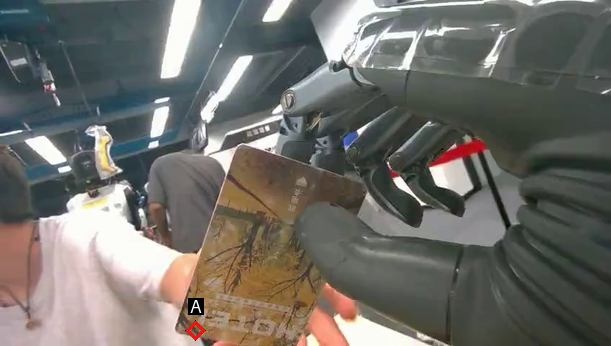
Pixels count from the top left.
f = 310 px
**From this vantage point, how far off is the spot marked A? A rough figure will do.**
13 centimeters or so.

